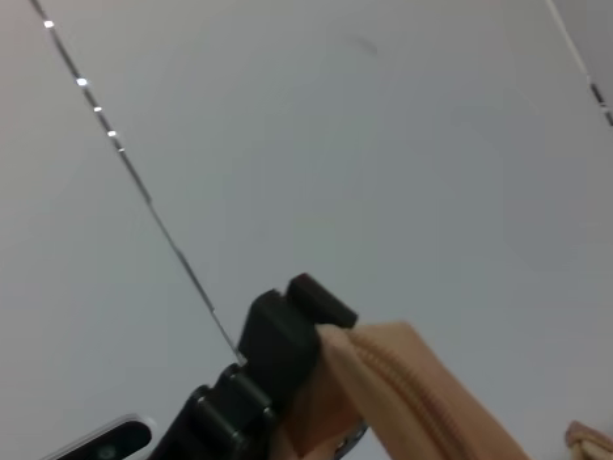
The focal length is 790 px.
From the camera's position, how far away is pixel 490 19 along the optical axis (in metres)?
0.749

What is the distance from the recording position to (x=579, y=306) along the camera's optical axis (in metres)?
0.749

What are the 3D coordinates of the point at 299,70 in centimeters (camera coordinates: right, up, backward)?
(-0.7, 14.4, -72.5)

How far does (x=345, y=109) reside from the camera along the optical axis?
2.392 feet

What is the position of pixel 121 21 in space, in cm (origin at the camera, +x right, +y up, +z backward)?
(-16.2, 18.2, -70.7)

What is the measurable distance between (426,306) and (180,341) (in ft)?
0.745

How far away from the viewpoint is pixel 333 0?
0.732 metres

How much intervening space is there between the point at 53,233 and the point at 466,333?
0.383 metres

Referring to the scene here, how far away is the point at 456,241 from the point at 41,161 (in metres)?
0.378

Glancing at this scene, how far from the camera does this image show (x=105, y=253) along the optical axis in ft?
2.280

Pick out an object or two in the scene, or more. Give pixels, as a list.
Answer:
- zipper (438,437)

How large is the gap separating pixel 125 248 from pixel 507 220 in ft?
1.152

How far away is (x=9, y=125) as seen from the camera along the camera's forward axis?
69.0 cm

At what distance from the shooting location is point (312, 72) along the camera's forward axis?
2.384 ft

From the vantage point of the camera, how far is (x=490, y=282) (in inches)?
29.12
